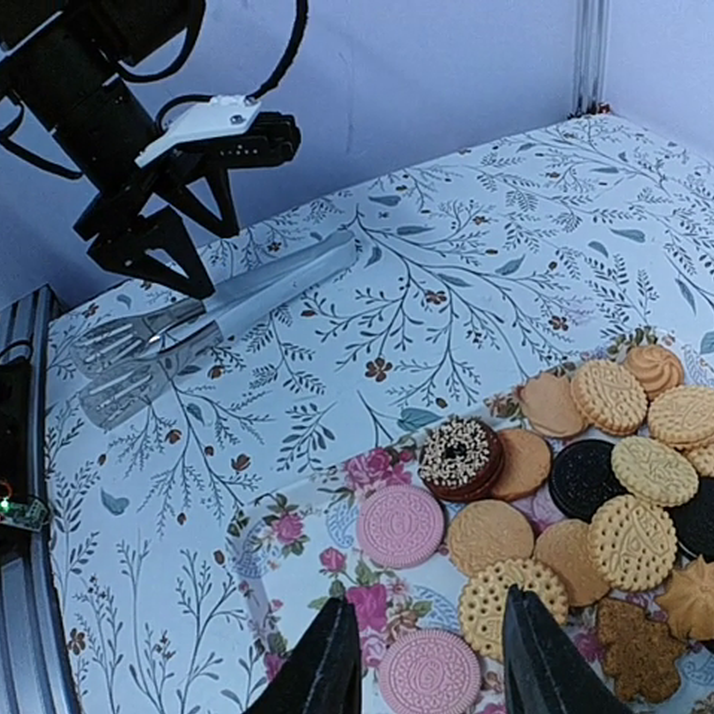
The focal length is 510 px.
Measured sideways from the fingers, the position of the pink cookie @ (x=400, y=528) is 12 millimetres left.
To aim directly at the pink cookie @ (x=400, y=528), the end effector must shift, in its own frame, down.
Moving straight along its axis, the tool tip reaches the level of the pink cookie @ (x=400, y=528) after 120 millimetres.
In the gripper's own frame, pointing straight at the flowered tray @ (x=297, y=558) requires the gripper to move down.
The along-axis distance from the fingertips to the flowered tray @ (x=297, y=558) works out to 112 millimetres.
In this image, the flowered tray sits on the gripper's left.
